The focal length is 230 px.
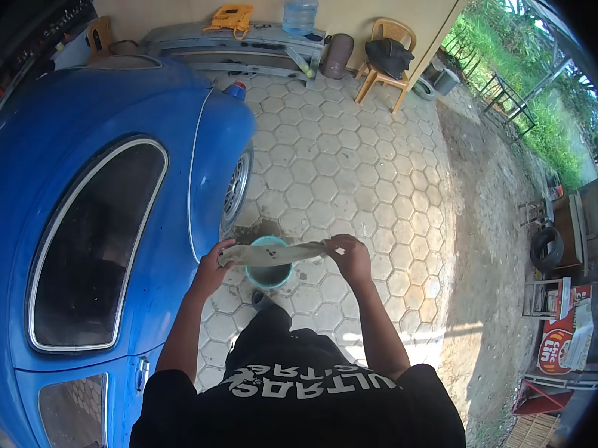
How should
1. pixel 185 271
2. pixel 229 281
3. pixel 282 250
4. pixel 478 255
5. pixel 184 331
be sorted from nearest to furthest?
pixel 184 331, pixel 282 250, pixel 185 271, pixel 229 281, pixel 478 255

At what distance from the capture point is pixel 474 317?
168.2cm

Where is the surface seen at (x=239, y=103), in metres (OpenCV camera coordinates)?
(-0.306, -0.645, 1.075)

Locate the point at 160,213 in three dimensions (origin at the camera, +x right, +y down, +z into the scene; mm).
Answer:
(-439, -38, 633)

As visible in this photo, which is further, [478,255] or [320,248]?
[478,255]

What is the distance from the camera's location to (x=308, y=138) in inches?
69.20

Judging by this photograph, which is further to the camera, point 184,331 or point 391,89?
point 391,89

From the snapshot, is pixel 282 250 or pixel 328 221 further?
pixel 328 221

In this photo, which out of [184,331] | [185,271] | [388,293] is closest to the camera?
[184,331]

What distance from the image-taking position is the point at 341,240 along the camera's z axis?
21.88 inches

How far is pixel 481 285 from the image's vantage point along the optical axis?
1774mm

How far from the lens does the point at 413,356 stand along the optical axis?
145.9 centimetres

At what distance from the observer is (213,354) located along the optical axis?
126.9 cm

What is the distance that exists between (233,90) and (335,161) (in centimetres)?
95.3

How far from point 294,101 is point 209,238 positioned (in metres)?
1.482

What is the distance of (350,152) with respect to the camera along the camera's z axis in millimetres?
1790

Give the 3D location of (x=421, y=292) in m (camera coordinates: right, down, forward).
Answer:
(1.008, 0.543, 1.618)

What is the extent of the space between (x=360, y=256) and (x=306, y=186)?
4.073 feet

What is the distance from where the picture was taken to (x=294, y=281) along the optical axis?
1.516 metres

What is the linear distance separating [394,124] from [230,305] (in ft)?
7.005

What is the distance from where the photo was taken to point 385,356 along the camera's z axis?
1.366ft

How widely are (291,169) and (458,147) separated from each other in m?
2.079

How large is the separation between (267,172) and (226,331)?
1178mm
